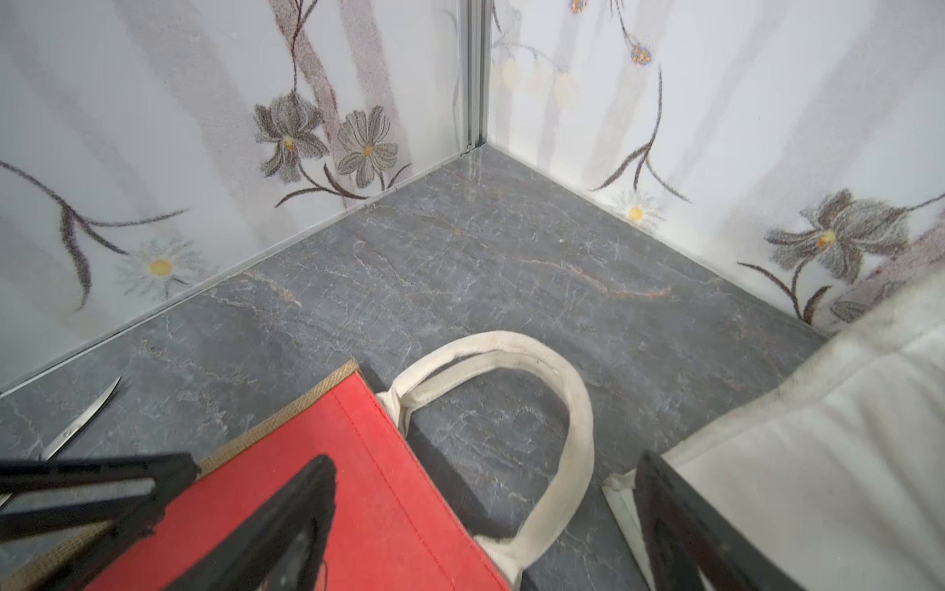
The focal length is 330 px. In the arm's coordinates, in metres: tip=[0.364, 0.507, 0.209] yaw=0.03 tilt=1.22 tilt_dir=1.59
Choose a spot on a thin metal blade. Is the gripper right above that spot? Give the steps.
Thin metal blade: at (82, 420)
Going straight down, the gripper lands at: (477, 561)
Gap right in the picture ≈ -0.335 m
Gap up in the picture ≈ 0.087 m
Picture right, in the arm's axes = (cos(yaw), sin(yaw)) = (cos(0.03), sin(0.03)) = (1.000, 0.030)
Picture up, in the arm's axes = (-sin(yaw), cos(yaw)) = (-0.030, 1.000)
Move = gap right × picture right + gap up × picture up = -0.335 × (1.000, 0.030) + 0.087 × (-0.030, 1.000) = (-0.338, 0.077) m
New position = tip + move = (0.364, 0.507) + (-0.338, 0.077) = (0.026, 0.584) m
Length of the move = √((-0.338)² + 0.077²) = 0.347 m
Lined up (within 0.02 m)? 0.347 ≥ 0.02, so no
